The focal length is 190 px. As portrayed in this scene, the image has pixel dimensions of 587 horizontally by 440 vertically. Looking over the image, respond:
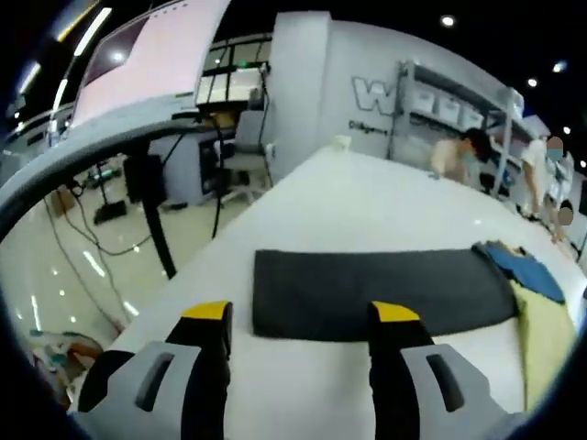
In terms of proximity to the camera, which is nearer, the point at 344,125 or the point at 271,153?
the point at 271,153

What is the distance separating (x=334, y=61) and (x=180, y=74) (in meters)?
2.70

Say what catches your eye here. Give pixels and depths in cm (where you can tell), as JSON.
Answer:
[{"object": "dark grey strip", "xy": [385, 293], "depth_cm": 15.4}, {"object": "large screen", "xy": [138, 55]}, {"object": "blue garment", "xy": [527, 267]}]

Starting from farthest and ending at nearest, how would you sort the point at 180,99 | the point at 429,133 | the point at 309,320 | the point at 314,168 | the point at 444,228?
the point at 429,133
the point at 314,168
the point at 444,228
the point at 180,99
the point at 309,320

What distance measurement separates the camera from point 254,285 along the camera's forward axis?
152mm

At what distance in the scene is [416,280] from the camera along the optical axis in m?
0.17

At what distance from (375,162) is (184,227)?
1673 mm

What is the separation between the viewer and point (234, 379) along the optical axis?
3.28 inches

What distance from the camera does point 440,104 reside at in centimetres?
143.9

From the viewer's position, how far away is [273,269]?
17.1cm

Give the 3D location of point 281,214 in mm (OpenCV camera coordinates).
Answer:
(-24, -8, 269)

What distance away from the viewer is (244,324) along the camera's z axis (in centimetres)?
12.1

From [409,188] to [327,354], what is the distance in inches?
19.56

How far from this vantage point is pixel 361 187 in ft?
1.36

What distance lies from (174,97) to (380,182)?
0.47 m

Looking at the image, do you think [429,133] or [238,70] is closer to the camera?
[429,133]

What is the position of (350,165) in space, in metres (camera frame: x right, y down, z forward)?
(0.172, -0.179, 0.606)

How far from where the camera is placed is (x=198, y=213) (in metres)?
1.87
